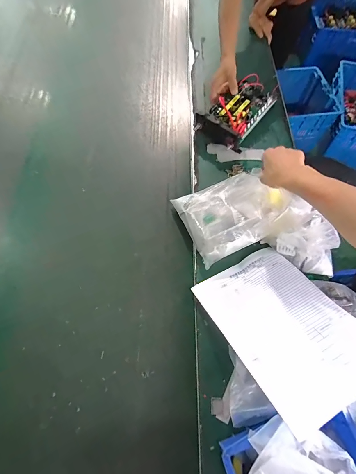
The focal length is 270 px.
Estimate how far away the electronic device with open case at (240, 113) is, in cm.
74.8
